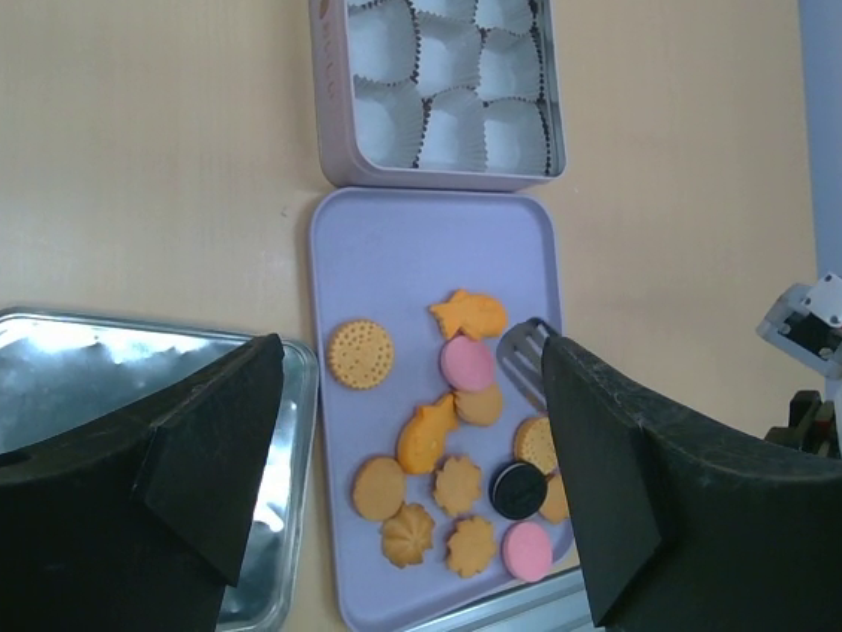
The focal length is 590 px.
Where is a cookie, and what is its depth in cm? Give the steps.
Pixel: (428, 431)
Opposite edges: (407, 473), (446, 394)
Size in the image = sqrt((446 - 407)**2 + (473 - 394)**2) = 88 px
True size ~ 6.4 cm
Distance from the camera = focal length * true size / size in the image = 590 * 6.4 / 88 = 42.9 cm
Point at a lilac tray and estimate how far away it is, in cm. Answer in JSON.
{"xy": [401, 237], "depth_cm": 44.0}
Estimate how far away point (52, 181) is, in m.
0.324
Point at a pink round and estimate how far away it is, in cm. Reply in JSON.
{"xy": [468, 361], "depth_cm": 44.5}
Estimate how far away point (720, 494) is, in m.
0.061
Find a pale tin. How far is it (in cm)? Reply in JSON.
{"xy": [319, 51], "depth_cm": 40.4}
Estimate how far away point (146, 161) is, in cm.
35.1
